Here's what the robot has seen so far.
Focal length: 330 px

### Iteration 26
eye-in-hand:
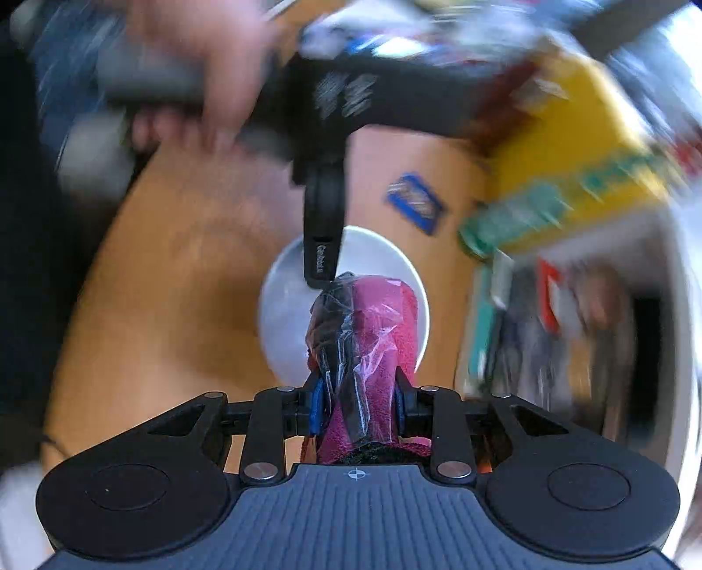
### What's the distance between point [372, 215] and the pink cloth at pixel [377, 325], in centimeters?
Straight line: 18.1 centimetres.

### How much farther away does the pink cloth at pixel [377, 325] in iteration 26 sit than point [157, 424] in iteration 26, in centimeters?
5.2 centimetres farther.

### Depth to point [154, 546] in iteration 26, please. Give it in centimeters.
Close to 3.2 centimetres.


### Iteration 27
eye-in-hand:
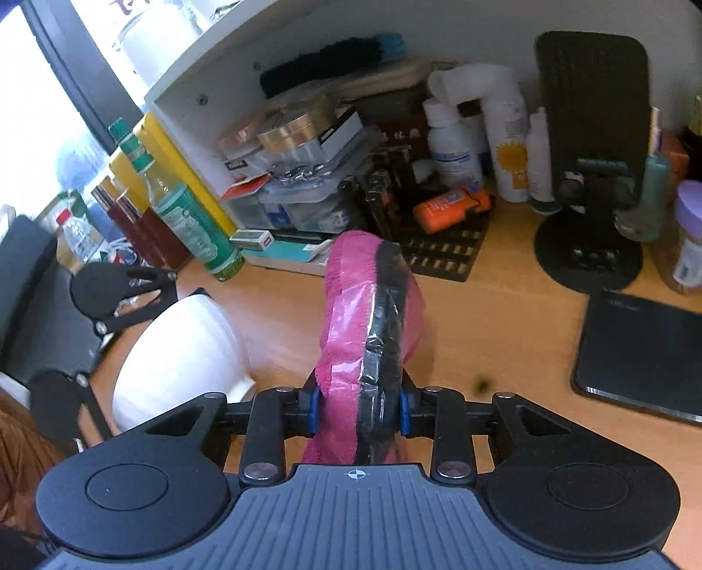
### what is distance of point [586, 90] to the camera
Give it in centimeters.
11.1 centimetres.

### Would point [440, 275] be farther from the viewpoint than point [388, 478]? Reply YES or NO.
YES

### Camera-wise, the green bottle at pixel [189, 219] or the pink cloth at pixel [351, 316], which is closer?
The pink cloth sits closer.

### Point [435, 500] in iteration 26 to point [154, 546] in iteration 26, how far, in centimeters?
Close to 4.7 centimetres.

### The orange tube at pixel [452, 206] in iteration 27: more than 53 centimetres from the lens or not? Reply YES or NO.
NO


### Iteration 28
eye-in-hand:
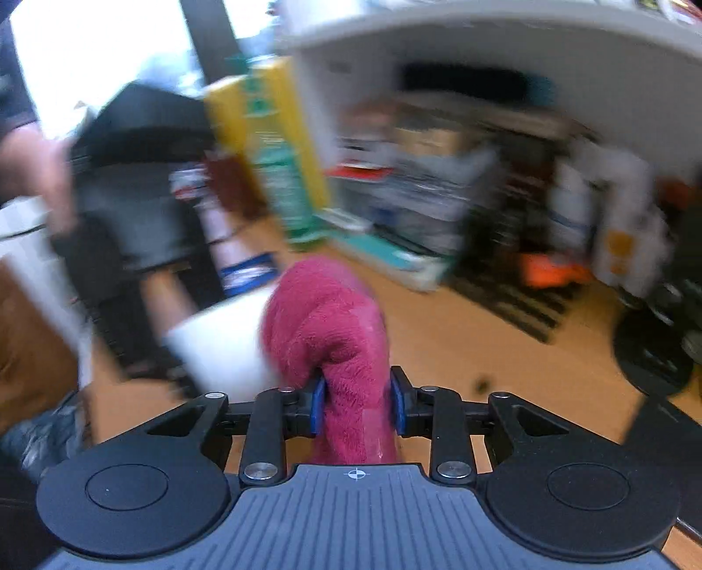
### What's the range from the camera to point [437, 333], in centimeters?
About 25.7 centimetres.

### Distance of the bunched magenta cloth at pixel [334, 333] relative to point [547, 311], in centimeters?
Close to 20.7 centimetres.

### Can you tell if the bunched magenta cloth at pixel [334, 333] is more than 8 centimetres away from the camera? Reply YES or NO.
YES


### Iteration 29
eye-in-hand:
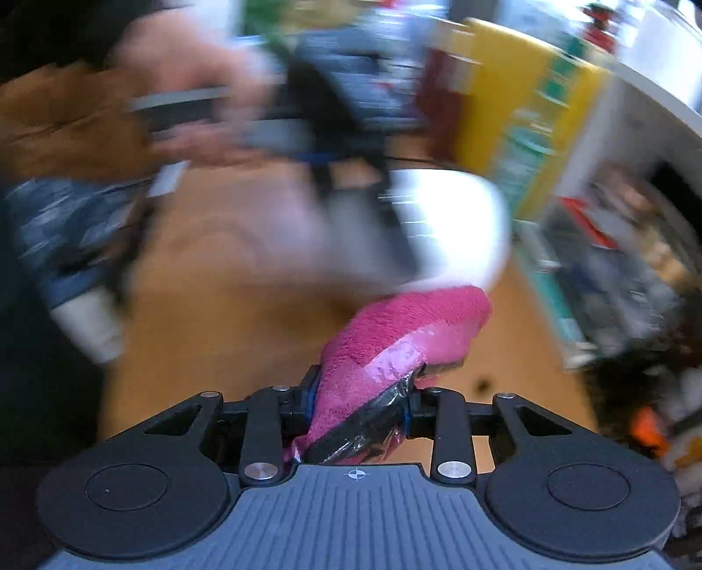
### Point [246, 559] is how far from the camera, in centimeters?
Maybe 3.4 centimetres.

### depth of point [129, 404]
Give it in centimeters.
I'd say 17.1 centimetres.

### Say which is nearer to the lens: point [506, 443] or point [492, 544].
Should be point [492, 544].

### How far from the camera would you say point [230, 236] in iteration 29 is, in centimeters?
I'd say 27.0 centimetres.

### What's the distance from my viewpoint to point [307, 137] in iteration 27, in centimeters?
23.1 centimetres from the camera.


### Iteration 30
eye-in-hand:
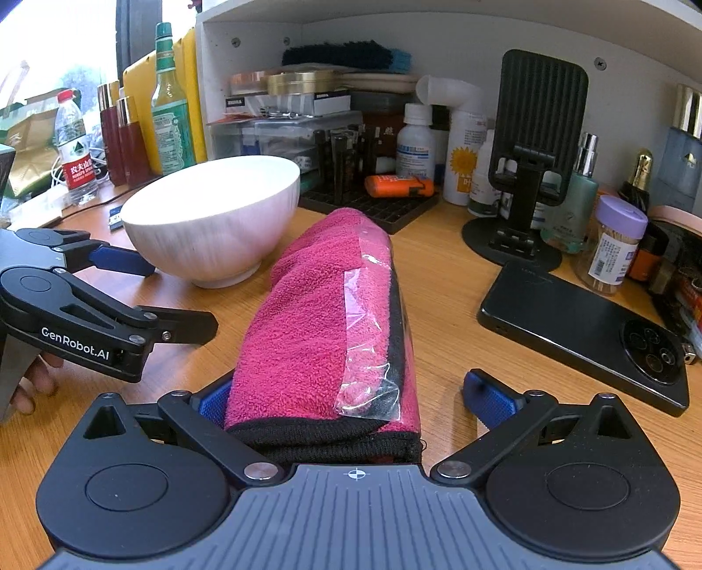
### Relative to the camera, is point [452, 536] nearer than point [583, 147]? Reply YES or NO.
YES

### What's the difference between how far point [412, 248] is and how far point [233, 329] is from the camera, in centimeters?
6.5 centimetres, approximately.

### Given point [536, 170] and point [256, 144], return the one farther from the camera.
I'd go with point [256, 144].

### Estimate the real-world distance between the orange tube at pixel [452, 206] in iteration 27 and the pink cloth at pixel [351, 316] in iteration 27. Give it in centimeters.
Around 17.7 centimetres.

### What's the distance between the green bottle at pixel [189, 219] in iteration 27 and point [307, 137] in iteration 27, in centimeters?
Roughly 16.5 centimetres.

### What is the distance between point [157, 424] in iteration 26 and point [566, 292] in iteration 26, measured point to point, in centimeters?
The distance is about 34.1 centimetres.

